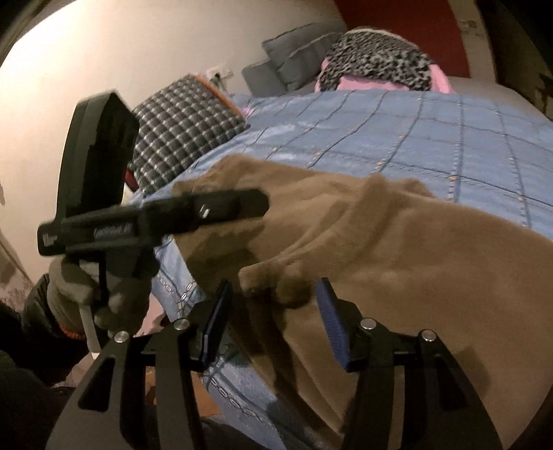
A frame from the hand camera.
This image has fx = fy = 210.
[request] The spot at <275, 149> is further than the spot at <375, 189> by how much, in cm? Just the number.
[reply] 34.5
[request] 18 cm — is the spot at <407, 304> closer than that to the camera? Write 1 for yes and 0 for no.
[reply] 1
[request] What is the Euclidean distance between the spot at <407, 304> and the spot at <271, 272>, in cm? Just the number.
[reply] 10.3
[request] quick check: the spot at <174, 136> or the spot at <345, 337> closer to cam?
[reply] spot at <345, 337>
